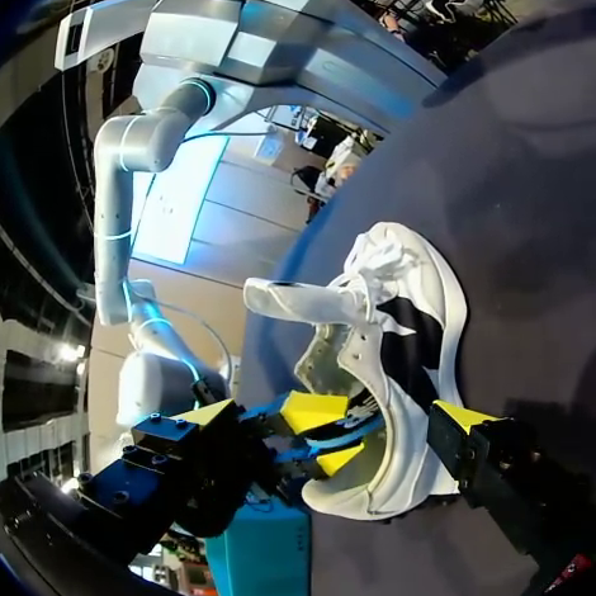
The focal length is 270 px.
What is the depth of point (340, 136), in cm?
224.0
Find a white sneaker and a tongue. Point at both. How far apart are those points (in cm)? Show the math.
White sneaker: at (389, 320), depth ≈ 19.5 cm
Tongue: at (316, 304), depth ≈ 17.6 cm
Offset across the image ≈ 5.4 cm
Depth offset = 19.5 - 17.6 = 1.9 cm
Distance = √(offset across the image² + depth offset²) = √(5.4² + 1.9²) = 5.7 cm
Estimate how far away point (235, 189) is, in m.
2.459
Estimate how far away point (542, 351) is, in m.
0.150
